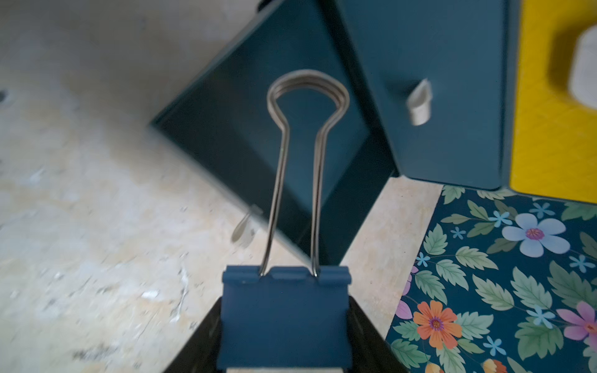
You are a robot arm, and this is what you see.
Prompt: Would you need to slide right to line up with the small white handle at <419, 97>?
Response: yes

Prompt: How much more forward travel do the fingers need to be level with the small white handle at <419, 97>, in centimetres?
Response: 8.3 centimetres

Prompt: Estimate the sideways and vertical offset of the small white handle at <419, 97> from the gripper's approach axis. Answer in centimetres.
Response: 8.5 centimetres right, 7.6 centimetres up

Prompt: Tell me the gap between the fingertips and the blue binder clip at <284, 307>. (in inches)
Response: 0.7 inches

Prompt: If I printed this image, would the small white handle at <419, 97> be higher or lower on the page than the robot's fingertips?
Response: higher

